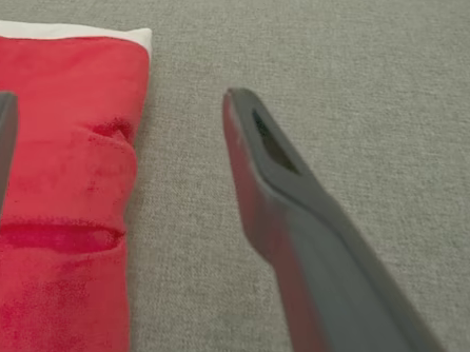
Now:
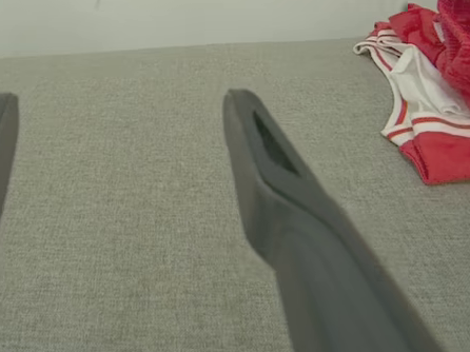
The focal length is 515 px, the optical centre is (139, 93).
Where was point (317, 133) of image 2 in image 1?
[469, 112]
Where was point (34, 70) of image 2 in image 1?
out of view
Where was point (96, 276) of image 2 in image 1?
[159, 295]
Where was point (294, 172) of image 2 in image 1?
on the gripper
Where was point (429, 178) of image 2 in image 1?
out of view
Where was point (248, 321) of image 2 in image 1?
out of view
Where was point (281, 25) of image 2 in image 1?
out of view
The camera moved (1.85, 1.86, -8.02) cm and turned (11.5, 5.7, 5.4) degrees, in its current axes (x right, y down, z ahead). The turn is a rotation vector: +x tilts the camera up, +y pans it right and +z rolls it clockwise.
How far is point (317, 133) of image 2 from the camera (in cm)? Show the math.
In image 1: (469, 112)
Lens distortion: small
With the camera's turn undone = (469, 112) rotated by (-11.5, -5.7, -5.4) degrees = (412, 185)
Disparity in x = 412 - 317 = 95 px
Pixels from centre = 412 - 139 = 273 px
Depth = (focal length * move right - pixels from centre * move ahead) / disparity = (515 * 1.85 - 273 * (-8.02)) / 95 = (952.75 - (-2189.46)) / 95 = 3142.21 / 95 = 33.1 cm
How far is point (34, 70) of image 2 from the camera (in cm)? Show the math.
In image 1: out of view, so can't triangulate
Depth ≈ 45.2 cm
